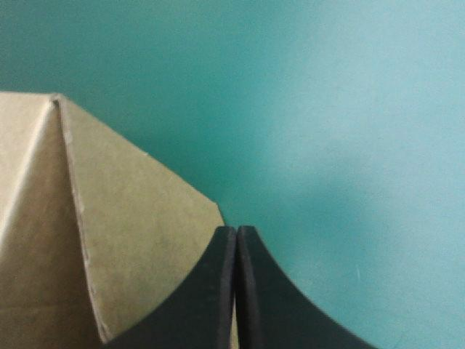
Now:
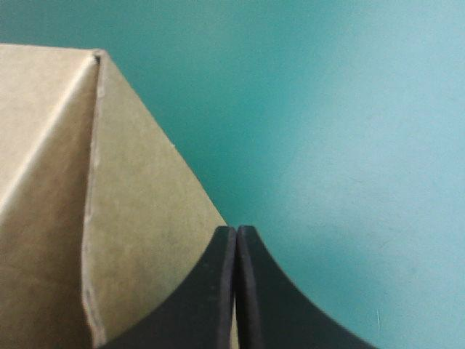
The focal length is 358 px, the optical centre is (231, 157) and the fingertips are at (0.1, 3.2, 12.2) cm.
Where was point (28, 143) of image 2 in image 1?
[5, 198]
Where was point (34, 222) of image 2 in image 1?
[24, 264]
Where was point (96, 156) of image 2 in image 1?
[80, 202]
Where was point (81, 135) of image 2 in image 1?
[54, 176]
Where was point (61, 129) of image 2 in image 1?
[33, 178]
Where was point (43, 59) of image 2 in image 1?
[4, 108]
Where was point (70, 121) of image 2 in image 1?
[40, 167]
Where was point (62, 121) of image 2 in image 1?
[33, 171]
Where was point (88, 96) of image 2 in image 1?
[53, 140]
